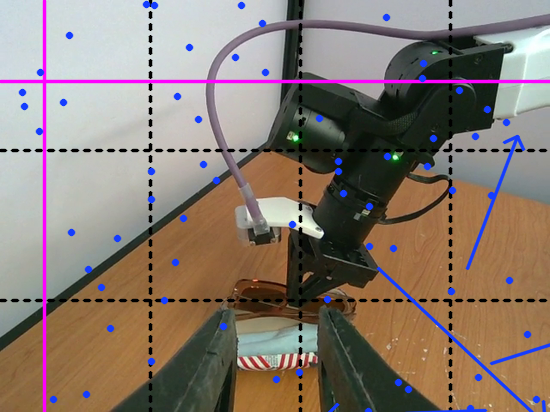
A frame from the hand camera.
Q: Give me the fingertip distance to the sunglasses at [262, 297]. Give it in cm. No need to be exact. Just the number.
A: 27
